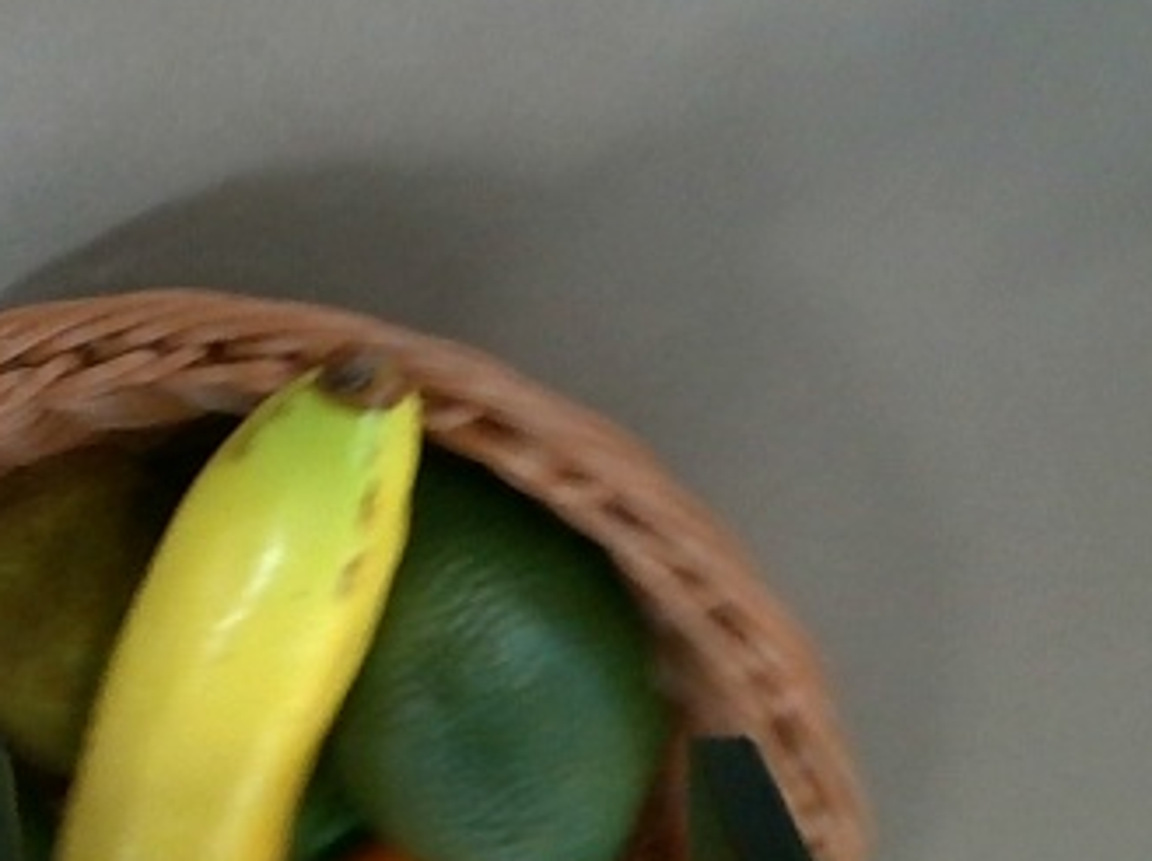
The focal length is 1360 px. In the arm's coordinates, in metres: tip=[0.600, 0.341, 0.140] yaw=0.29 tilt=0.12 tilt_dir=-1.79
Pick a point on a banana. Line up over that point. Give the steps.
Banana: pixel (257, 607)
Where the gripper would land: (387, 591)
Gap right in the image ≈ -0.018 m
Gap up in the image ≈ 0.001 m
Image right, in the arm's axes = (cos(yaw), sin(yaw)) = (cos(0.29), sin(0.29)) = (0.958, 0.286)
Image up, in the arm's axes = (-sin(yaw), cos(yaw)) = (-0.286, 0.958)
Move = gap right × image right + gap up × image up = -0.018 × (0.958, 0.286) + 0.001 × (-0.286, 0.958) = (-0.018, -0.004) m
Goal = tip + move = (0.600, 0.341) + (-0.018, -0.004) = (0.582, 0.337) m
Length of the move = √((-0.018)² + (-0.004)²) = 0.018 m
Lined up before moving (within 0.02 m)? 0.018 < 0.02, so yes
